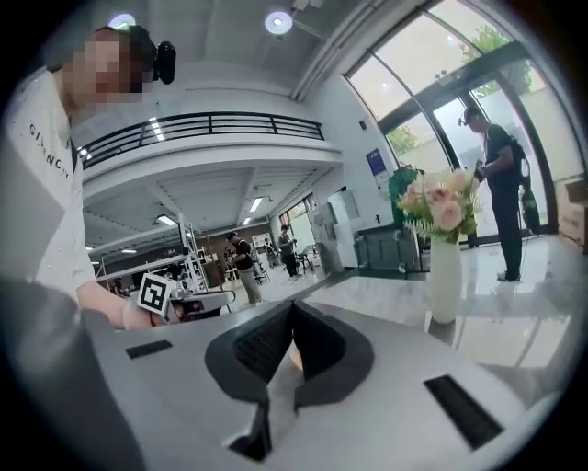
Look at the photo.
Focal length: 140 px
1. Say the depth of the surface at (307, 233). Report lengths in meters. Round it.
4.94
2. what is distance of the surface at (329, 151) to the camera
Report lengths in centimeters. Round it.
272
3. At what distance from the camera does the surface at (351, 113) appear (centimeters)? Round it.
227
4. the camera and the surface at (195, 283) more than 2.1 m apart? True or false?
False.
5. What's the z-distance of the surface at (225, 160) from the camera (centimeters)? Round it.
179
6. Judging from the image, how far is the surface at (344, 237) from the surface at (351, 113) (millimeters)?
2670
